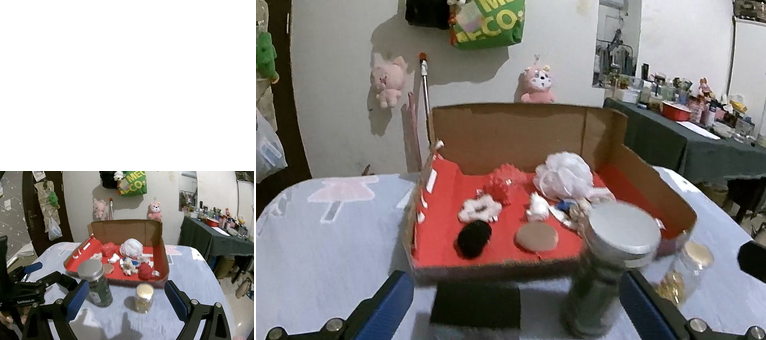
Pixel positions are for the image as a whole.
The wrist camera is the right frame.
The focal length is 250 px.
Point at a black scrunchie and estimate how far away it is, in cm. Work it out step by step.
Pixel: (474, 240)
Endpoints: (462, 256), (483, 220)
Size in pixels = √((483 - 462)² + (256 - 220)²) = 42 px
Physical size ≈ 5.0 cm
Depth = focal length · physical size / size in pixels = 250 · 5.0 / 42 = 29.8 cm
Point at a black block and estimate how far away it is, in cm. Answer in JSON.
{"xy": [477, 311], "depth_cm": 17.1}
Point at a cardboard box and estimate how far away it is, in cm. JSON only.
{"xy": [522, 117], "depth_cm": 43.0}
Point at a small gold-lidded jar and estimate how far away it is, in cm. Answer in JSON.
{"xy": [684, 272], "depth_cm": 20.7}
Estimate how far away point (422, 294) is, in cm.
24.6
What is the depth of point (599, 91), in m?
1.28
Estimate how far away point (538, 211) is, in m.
0.35
